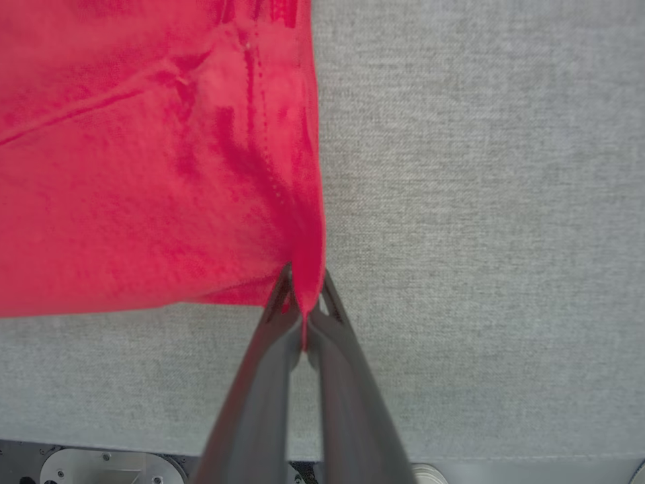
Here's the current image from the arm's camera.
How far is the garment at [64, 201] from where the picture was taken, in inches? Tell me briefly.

The estimated depth of the garment at [64, 201] from the camera is 4.1 in.

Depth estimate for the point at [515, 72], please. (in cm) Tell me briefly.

The point at [515, 72] lies at roughly 11.2 cm from the camera.

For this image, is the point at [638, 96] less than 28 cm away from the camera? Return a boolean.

true

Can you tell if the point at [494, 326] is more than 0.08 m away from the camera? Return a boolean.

true

